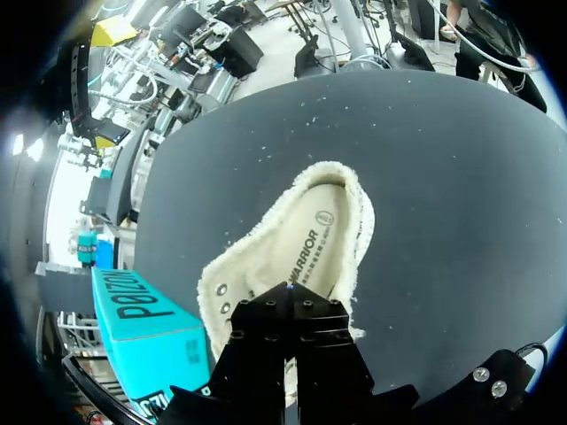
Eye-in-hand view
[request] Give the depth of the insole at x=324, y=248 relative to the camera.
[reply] 153 mm.
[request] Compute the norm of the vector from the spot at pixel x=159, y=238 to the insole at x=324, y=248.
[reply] 367 mm.
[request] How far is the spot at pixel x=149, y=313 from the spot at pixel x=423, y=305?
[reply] 356 mm.
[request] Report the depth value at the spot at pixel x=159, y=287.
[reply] 318 mm.
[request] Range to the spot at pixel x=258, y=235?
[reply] 129 mm.
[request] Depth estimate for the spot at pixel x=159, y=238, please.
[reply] 342 mm.
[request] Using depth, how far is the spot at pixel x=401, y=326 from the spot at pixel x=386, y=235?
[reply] 89 mm.
